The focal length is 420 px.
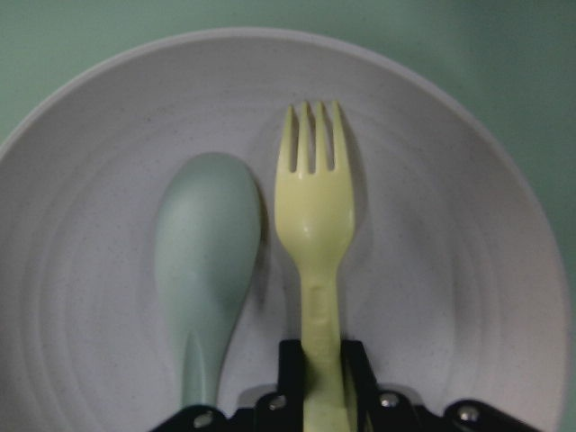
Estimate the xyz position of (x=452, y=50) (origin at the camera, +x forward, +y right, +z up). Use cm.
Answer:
(14.6, 5.7, 5.8)

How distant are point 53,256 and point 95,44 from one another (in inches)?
3.04

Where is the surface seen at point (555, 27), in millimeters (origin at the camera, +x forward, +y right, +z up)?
(144, 93, 66)

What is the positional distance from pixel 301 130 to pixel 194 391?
10.1cm

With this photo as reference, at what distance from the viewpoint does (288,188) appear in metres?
0.142

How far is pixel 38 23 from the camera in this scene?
15.0cm

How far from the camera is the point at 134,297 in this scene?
155 millimetres

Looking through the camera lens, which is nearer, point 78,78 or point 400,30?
point 78,78

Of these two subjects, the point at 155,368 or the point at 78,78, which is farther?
the point at 155,368

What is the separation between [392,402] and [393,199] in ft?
0.218

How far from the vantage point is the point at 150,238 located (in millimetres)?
152

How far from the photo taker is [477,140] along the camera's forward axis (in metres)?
0.124

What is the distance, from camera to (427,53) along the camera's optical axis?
0.147 meters

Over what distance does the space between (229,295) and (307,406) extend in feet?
0.150

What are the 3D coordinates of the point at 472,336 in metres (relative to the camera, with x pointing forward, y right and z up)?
(0.148, 0.065, -0.042)

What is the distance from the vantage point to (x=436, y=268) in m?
0.148

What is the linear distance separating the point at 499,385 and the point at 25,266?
169 mm

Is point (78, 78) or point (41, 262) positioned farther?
point (41, 262)

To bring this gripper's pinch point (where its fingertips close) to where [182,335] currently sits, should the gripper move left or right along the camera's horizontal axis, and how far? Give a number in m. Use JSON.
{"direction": "left", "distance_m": 0.049}

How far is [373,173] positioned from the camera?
145 millimetres

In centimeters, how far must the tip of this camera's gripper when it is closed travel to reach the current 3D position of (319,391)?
1.9

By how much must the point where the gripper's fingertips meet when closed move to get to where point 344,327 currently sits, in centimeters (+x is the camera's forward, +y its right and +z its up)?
(-0.7, 0.8, 1.7)

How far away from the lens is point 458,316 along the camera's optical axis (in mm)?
149

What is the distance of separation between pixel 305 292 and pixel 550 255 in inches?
3.03
